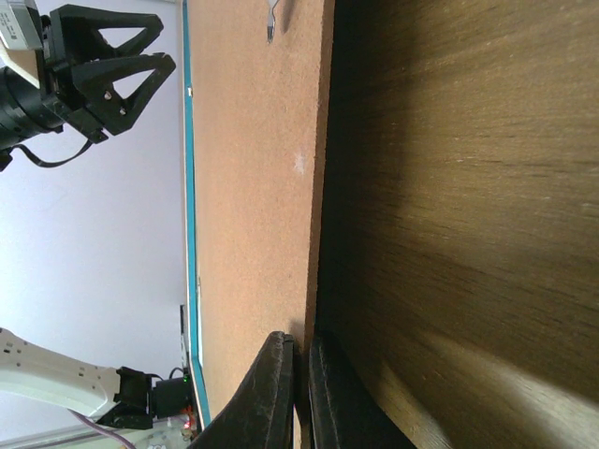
Q1. For my depth test, please say which of pixel 347,323 and pixel 526,245 is the farther object.
1. pixel 526,245
2. pixel 347,323
A1. 2

Q2. Depth of pixel 429,46 from the viewer?
1. 77 mm
2. 39 mm
A2. 1

Q3. In this picture, how far from the camera is pixel 507,229?
1. 156 mm
2. 39 mm
3. 62 mm
4. 99 mm
A3. 3

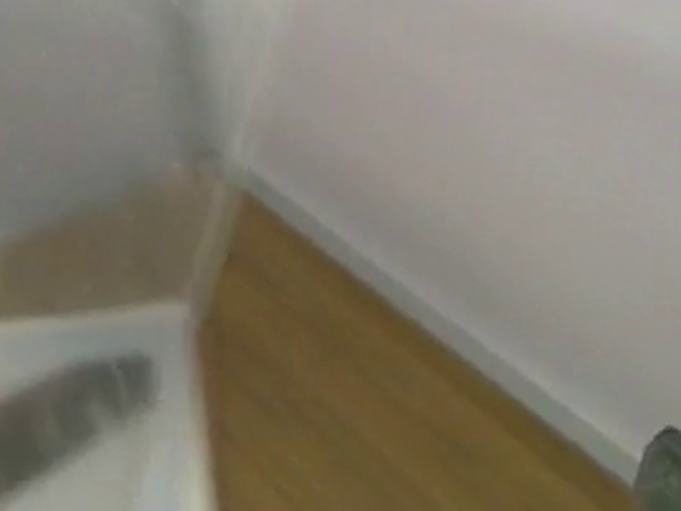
Q4. For my depth test, please say which of pixel 672,29 and pixel 337,363 is the farther object.
1. pixel 337,363
2. pixel 672,29
A4. 1

Q5. Depth of pixel 527,183 from the viewer?
1. 2098 mm
2. 660 mm
3. 1176 mm
A5. 2

Q6. In this picture, how far from the camera is pixel 568,365?
1. 369 mm
2. 708 mm
A6. 2

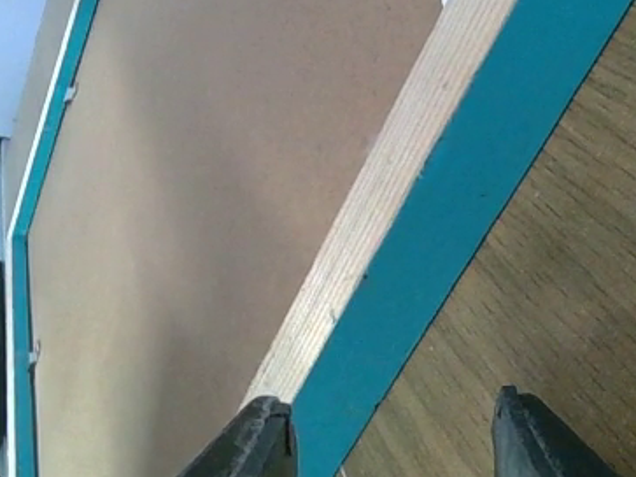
Q7. For my depth test, please say which of pixel 377,44 and pixel 247,339 is the farther object.
1. pixel 377,44
2. pixel 247,339
A7. 2

Q8. Depth of pixel 46,214 from the viewer?
1. 484 mm
2. 227 mm
A8. 1

Q9. In this picture, how far from the camera is pixel 63,372?
1. 369 mm
2. 581 mm
3. 235 mm
A9. 1

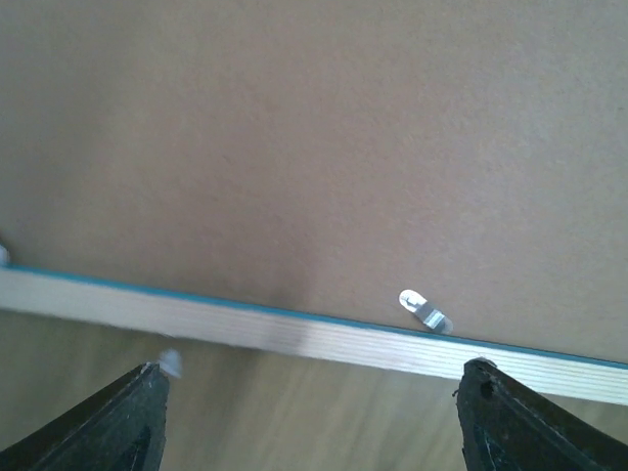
Q10. For my depth test, please say which of pixel 513,15 and pixel 125,385 is the farther object.
1. pixel 513,15
2. pixel 125,385
A10. 1

Q11. Depth of pixel 575,83 from the viewer?
1. 290 mm
2. 108 mm
3. 475 mm
4. 177 mm
A11. 4

Q12. In this picture, how far from the camera is pixel 390,76?
1. 331 mm
2. 172 mm
A12. 2

